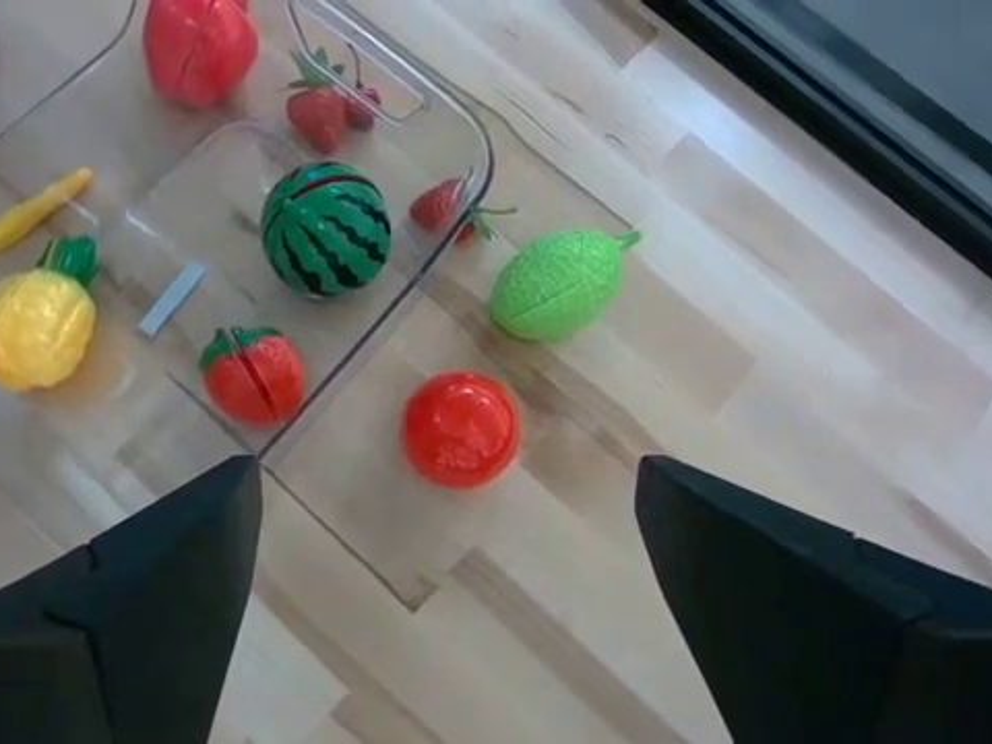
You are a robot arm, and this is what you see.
Asked to hand over the right-hand one of the two as seen in the picture, which would you give, the striped watermelon or the green fruit near (556, 288)? Answer in JSON.
Answer:
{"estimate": "the green fruit"}
Someone behind the camera is looking at the green fruit near (556, 288). Which way should they turn their head to see the striped watermelon, left or right? Answer in JSON.
Answer:
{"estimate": "left"}
In a coordinate system for this image where y increases upward, would the green fruit near (556, 288) get a higher y value than the red ball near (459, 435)? Answer in JSON.
Answer:
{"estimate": "yes"}
